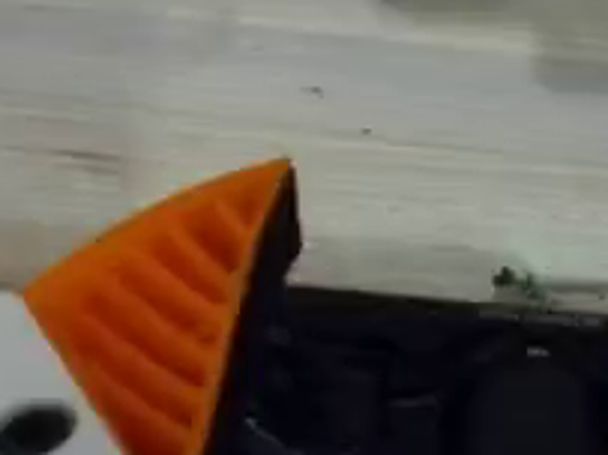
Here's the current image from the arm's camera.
- How far is the surface at (345,360) from where the picture was taken?
(a) 8.2 inches
(b) 15.3 inches
(c) 4.4 inches
- (b) 15.3 inches
- What's the distance from my viewpoint to the surface at (52,175)?
(a) 46.2 inches
(b) 15.4 inches
(c) 32.0 inches
(d) 22.2 inches
- (b) 15.4 inches
- Tell me the distance between the surface at (211,73) and the surface at (381,31).
(a) 2.3 inches
(b) 4.6 inches
(c) 9.3 inches
- (a) 2.3 inches
- Farther one, the surface at (339,363) or the surface at (381,31)?
(a) the surface at (339,363)
(b) the surface at (381,31)
- (a) the surface at (339,363)
